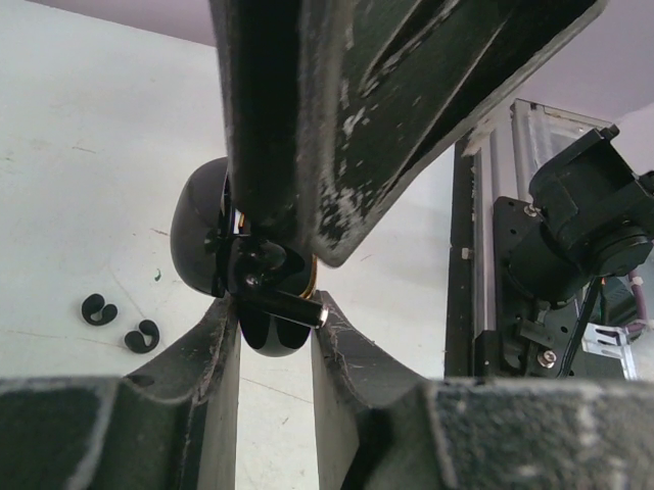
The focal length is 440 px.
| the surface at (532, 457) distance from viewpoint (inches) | 1.3 |
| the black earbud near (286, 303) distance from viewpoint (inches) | 4.4 |
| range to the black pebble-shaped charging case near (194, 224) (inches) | 4.3 |
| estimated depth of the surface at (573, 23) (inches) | 3.6 |
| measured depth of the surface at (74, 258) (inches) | 14.1 |
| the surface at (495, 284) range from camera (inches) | 16.6 |
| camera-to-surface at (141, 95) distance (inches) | 19.7 |
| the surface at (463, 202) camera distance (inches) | 19.5 |
